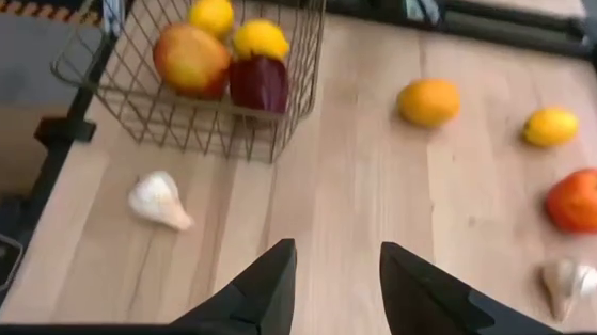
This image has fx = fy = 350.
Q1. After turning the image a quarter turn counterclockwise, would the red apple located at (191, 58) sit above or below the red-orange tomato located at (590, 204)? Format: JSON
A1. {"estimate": "below"}

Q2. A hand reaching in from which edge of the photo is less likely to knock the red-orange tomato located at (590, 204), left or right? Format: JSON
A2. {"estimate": "left"}

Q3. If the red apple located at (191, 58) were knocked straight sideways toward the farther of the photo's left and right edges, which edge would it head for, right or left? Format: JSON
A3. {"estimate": "right"}

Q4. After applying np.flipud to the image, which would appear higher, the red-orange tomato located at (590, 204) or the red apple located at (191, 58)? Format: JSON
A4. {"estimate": "the red-orange tomato"}

